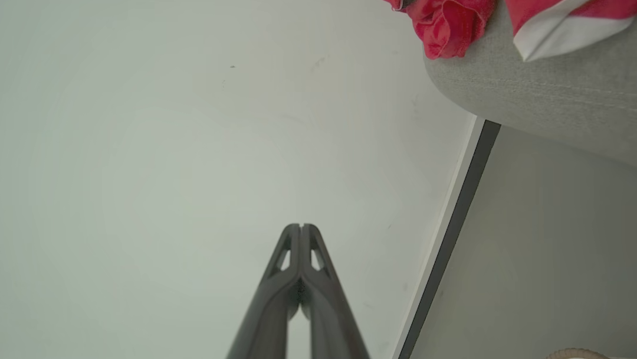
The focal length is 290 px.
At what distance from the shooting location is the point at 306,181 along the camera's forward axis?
26.46 inches

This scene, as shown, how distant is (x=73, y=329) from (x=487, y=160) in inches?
48.32

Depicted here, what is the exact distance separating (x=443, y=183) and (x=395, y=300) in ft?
1.216

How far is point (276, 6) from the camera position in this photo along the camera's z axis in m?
0.554

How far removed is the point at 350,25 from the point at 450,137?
32.6 cm

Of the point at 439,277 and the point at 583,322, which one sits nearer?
the point at 583,322

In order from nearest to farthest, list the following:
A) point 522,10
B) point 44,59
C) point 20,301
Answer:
point 522,10
point 44,59
point 20,301

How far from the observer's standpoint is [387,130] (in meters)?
0.655

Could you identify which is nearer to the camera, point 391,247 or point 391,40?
point 391,40

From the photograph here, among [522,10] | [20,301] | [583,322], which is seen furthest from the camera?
[20,301]

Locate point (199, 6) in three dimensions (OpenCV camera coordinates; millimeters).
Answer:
(-217, -313, 539)

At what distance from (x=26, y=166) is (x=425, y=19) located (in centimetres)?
81.2

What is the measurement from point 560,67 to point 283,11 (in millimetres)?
488

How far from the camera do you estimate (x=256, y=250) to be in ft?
2.354

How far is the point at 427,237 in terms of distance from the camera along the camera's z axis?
759 mm

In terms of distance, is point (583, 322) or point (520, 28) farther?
point (583, 322)

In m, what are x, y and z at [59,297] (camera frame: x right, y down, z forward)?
(-0.714, 0.320, 0.698)

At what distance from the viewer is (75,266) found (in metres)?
0.676

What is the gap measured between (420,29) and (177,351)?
100.6 centimetres

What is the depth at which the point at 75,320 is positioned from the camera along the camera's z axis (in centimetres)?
72.7

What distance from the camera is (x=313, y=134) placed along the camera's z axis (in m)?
0.638

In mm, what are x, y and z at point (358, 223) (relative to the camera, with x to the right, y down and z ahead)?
(100, 112, 722)

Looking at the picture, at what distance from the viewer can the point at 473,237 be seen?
73.0 centimetres
